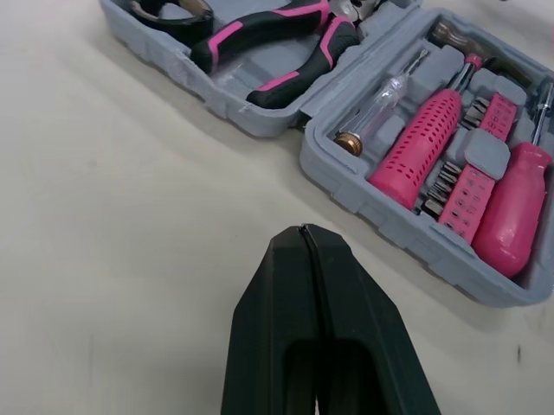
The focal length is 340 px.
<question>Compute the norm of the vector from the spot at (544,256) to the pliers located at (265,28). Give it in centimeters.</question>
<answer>about 17.3 centimeters</answer>
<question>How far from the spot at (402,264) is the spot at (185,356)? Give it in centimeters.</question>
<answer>about 9.5 centimeters</answer>
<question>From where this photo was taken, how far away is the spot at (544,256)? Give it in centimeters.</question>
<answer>about 14.1 centimeters</answer>
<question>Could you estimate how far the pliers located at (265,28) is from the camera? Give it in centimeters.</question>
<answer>about 18.1 centimeters</answer>
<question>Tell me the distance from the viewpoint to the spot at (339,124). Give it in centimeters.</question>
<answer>about 16.1 centimeters</answer>
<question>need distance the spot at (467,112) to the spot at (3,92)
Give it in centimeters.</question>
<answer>about 24.0 centimeters</answer>
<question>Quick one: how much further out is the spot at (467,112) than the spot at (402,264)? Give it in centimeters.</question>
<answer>about 5.2 centimeters</answer>
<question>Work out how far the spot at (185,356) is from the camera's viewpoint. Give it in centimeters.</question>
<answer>about 11.1 centimeters</answer>
